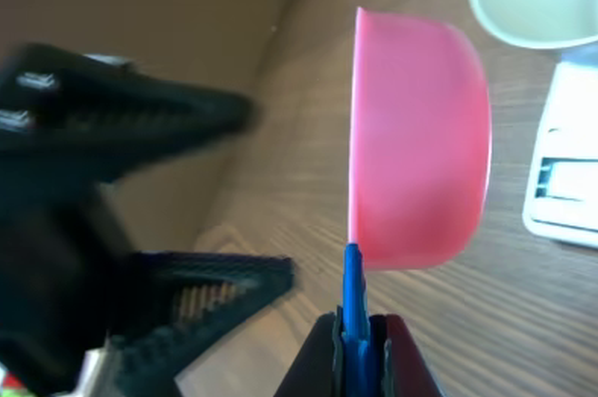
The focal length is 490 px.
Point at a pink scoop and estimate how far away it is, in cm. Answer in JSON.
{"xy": [419, 108], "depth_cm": 11.3}
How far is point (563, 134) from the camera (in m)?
0.278
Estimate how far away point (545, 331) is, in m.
0.269
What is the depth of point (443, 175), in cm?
11.3
